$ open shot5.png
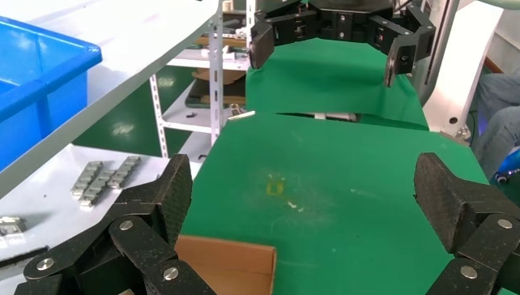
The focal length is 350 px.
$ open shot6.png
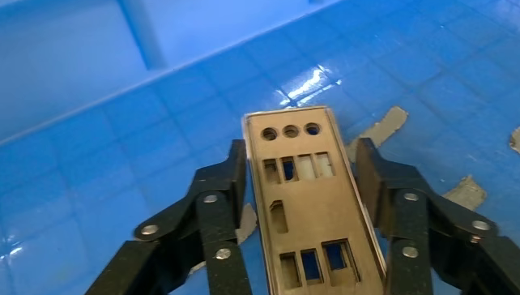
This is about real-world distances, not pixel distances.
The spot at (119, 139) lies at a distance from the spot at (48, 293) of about 0.1m.
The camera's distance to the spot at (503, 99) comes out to 0.2m.
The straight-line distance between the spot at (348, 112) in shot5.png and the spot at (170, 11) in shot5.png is 1.0m.
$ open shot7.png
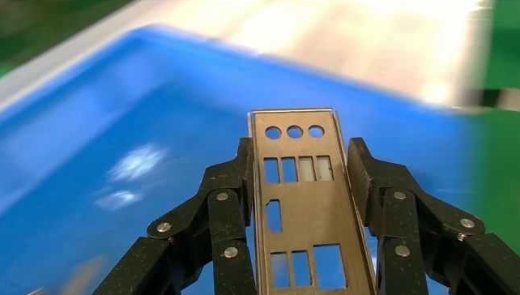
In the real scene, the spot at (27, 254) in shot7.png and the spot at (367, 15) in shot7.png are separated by 0.5m, point to point.
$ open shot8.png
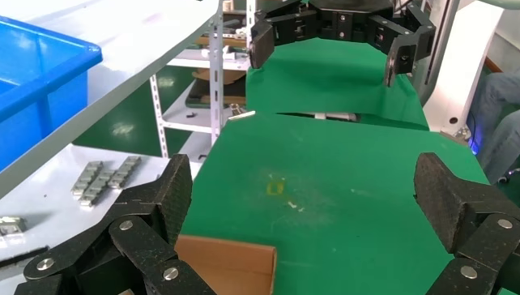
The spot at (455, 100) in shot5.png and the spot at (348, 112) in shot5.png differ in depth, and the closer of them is the spot at (348, 112) in shot5.png.
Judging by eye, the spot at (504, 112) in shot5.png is 1.7m from the camera.
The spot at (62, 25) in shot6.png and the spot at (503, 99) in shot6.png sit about 0.3m from each other.
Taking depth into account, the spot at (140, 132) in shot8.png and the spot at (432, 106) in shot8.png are 1.8m apart.
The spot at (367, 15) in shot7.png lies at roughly 0.6m from the camera.
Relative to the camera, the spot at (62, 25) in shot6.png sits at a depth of 0.2m.
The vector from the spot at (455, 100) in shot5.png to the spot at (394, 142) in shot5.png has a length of 1.3m.
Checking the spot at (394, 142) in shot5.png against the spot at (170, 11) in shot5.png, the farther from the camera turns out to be the spot at (394, 142) in shot5.png.
